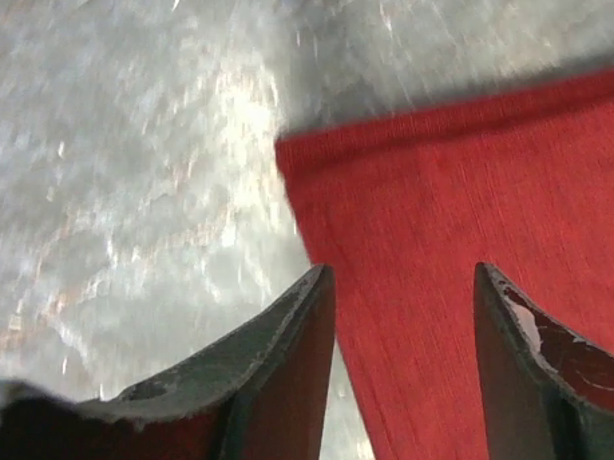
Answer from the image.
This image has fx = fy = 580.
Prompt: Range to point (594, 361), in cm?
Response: 7.9 cm

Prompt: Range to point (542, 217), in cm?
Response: 17.8 cm

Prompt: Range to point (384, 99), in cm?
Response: 17.1 cm

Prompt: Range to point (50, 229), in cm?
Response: 19.8 cm

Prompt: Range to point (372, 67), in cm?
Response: 16.7 cm

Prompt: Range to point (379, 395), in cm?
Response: 21.8 cm

